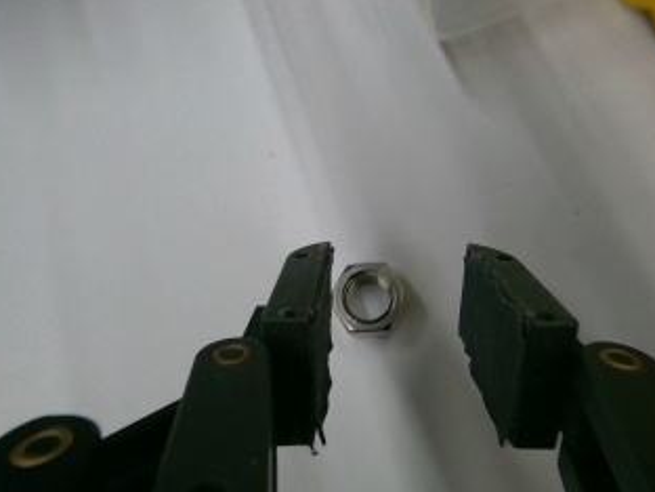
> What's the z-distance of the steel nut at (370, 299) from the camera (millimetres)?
143 mm
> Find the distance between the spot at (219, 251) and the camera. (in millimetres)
158 mm
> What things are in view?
A silver hex nut on a white surface, a black gripper's two jaws, a pale translucent object at the top edge and a bit of something yellow in the top right corner.
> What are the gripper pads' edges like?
Rough and ragged
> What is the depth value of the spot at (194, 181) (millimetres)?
167 mm
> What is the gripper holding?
Nothing; its jaws are open.
